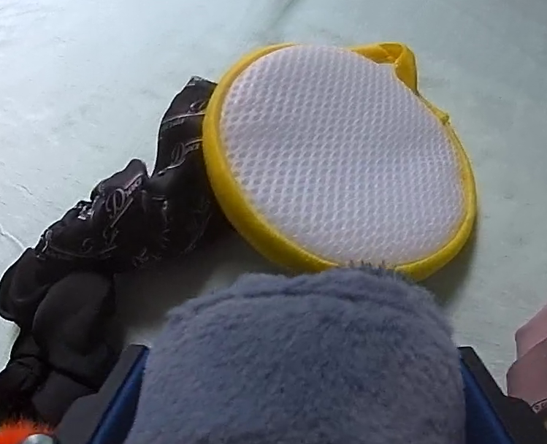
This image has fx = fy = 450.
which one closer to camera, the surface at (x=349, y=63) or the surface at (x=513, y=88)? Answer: The surface at (x=349, y=63)
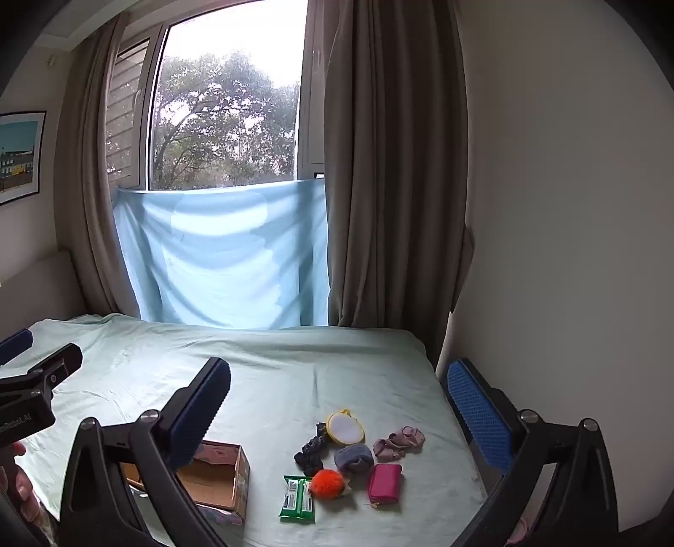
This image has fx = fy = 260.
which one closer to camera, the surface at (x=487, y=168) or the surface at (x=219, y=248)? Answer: The surface at (x=487, y=168)
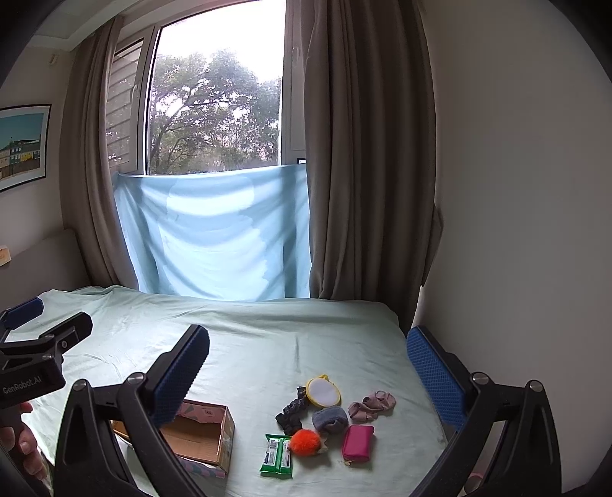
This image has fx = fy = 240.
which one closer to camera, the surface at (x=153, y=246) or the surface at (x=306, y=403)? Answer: The surface at (x=306, y=403)
